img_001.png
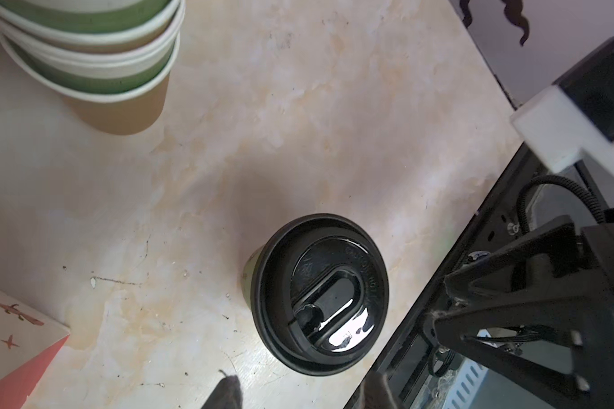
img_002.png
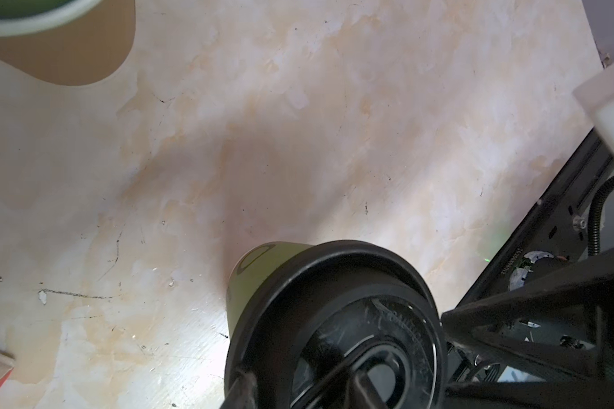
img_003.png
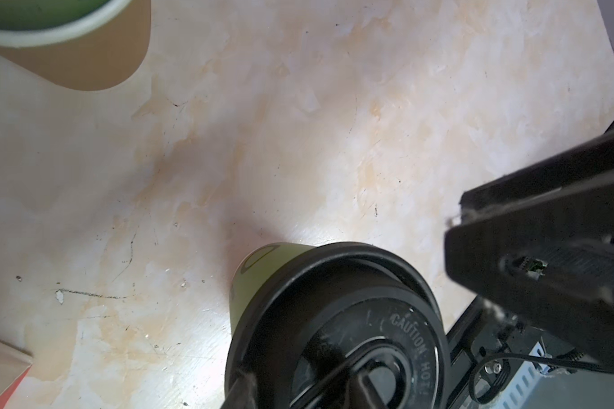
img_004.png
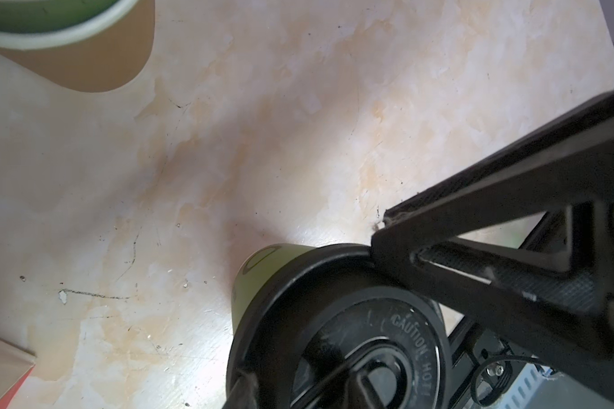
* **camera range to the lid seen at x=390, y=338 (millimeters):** 101
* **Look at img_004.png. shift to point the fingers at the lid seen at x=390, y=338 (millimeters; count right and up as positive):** 31, 10
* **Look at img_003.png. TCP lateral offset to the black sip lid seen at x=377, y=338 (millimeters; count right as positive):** 27
